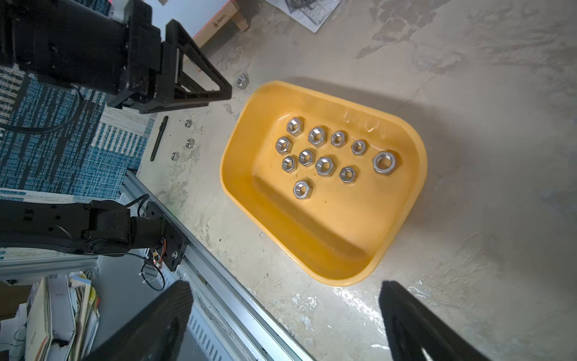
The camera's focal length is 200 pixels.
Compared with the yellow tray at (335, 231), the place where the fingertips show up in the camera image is lower.
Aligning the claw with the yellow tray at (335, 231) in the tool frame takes 6.4 cm to the right and 8.6 cm down.
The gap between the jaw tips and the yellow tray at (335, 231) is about 18.0 cm.
